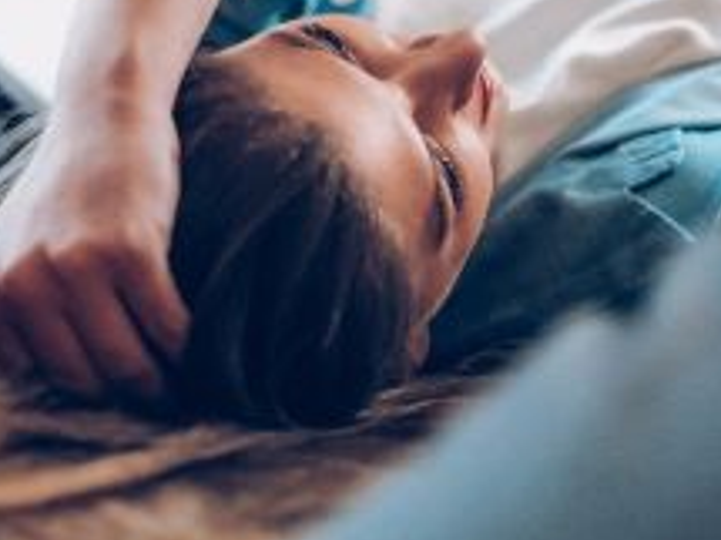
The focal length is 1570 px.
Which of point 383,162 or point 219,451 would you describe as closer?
point 219,451

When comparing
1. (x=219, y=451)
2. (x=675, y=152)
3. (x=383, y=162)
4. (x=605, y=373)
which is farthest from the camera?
(x=675, y=152)

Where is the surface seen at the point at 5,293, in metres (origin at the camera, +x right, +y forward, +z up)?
(-0.14, 0.60, -0.01)

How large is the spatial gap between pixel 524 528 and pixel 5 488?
9.7 inches

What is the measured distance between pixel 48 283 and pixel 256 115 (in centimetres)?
15

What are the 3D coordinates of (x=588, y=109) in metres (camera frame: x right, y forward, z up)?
(0.14, 1.03, 0.10)

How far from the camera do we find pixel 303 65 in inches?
29.4

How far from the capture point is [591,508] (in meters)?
0.32

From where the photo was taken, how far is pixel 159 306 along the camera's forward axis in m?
0.61

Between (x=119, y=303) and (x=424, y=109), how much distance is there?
263mm

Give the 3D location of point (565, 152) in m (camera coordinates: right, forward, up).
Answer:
(0.12, 0.96, 0.07)

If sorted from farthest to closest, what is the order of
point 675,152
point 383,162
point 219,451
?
point 675,152 > point 383,162 > point 219,451

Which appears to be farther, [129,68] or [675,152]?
[675,152]

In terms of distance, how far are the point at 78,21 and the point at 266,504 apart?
28 centimetres

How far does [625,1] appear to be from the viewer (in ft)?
3.69

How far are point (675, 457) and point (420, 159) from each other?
431 mm

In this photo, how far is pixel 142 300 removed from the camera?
60cm

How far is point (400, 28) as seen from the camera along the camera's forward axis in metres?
1.13

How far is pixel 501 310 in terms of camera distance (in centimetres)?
83

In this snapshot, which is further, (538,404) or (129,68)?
(129,68)

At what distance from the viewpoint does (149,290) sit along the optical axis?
60cm

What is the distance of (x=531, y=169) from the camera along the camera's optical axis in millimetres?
978

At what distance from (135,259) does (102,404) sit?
0.21 ft
